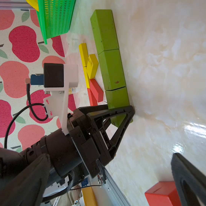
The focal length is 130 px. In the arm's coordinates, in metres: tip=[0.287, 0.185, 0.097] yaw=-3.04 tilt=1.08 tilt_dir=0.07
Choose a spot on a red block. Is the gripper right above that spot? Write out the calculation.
Red block: pixel (96, 90)
Spot straight below the gripper: (186, 122)
Gap right in the image ≈ -0.215 m
Gap up in the image ≈ -0.052 m (as if seen from straight overhead; perspective puts the point's pixel above the landing spot)
Image right, in the arm's axes = (cos(yaw), sin(yaw)) = (cos(-3.04), sin(-3.04)) = (-0.995, -0.101)
Image up, in the arm's axes = (-sin(yaw), cos(yaw)) = (0.101, -0.995)
Move = gap right × image right + gap up × image up = -0.215 × (-0.995, -0.101) + (-0.052) × (0.101, -0.995) = (0.209, 0.073) m
New position = tip + move = (0.287, 0.185) + (0.209, 0.073) = (0.496, 0.258) m
Length of the move = √(0.209² + 0.073²) = 0.221 m
Lined up (within 0.02 m)? 0.221 ≥ 0.02, so no
